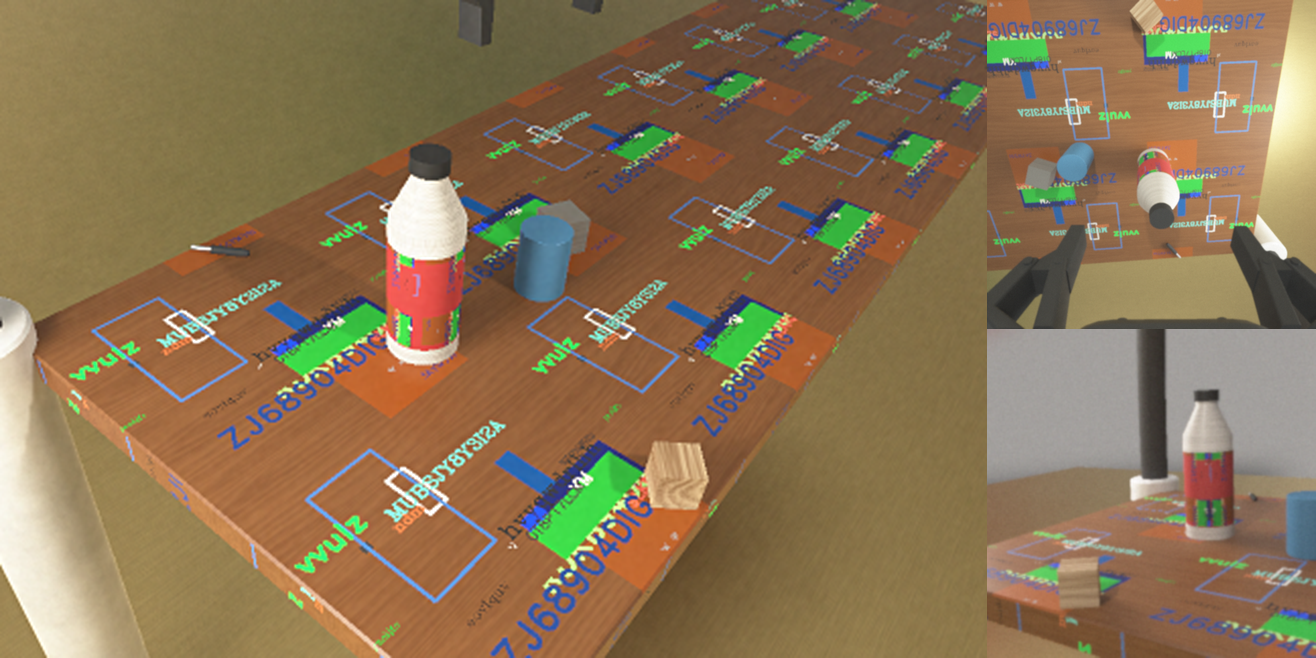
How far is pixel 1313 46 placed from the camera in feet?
3.329

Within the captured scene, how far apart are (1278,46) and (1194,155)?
0.221m

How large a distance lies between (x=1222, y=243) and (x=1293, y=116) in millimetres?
910

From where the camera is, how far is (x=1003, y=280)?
10.5cm

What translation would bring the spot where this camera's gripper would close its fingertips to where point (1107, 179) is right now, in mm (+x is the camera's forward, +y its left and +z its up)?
(292, 90, 19)

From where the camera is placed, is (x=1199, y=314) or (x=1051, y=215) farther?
(x=1199, y=314)

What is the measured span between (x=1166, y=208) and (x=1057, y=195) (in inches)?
10.54

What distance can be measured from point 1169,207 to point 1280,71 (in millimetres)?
301

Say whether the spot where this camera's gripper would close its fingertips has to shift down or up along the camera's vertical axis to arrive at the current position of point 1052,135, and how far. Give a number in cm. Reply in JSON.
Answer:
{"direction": "up", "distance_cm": 9.6}

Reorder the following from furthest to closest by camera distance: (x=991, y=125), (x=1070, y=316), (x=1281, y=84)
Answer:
1. (x=1070, y=316)
2. (x=1281, y=84)
3. (x=991, y=125)

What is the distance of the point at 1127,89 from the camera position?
1.249 ft

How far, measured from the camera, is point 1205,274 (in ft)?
4.981

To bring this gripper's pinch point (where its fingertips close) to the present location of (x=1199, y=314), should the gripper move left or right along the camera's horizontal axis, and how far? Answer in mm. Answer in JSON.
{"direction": "right", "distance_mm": 340}

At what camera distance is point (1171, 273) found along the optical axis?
58.95 inches

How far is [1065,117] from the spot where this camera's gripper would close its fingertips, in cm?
31.3

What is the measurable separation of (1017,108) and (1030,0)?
0.158m

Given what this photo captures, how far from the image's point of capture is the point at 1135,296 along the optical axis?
1.559 metres

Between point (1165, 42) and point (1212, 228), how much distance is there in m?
0.374

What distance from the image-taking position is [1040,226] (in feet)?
1.560

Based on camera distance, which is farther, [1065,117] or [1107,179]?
[1107,179]

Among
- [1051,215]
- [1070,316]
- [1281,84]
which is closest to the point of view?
[1051,215]

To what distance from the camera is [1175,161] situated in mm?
436

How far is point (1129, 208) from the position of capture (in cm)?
47.0

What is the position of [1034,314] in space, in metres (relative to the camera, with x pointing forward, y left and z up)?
(1.574, 0.798, -1.018)

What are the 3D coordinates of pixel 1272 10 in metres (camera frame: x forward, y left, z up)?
(0.348, -0.183, 0.231)

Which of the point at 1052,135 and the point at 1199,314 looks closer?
the point at 1052,135

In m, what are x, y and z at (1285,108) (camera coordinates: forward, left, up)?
(1.116, -0.645, 0.268)
